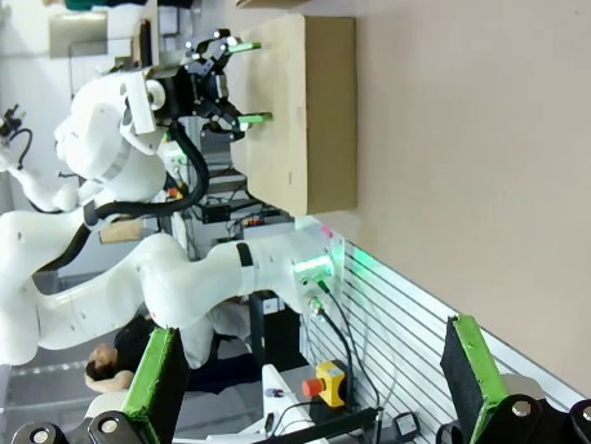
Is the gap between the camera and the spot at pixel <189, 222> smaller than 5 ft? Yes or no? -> No.
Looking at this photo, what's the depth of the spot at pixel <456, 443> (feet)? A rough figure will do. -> 2 ft.
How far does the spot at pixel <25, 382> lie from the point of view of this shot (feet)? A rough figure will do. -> 12 ft.
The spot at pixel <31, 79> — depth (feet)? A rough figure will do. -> 15 ft.
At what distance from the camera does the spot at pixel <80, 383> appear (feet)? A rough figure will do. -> 13 ft.
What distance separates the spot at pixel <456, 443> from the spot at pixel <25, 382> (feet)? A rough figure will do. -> 15 ft.
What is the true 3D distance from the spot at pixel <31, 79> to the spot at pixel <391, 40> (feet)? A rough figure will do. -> 17 ft.
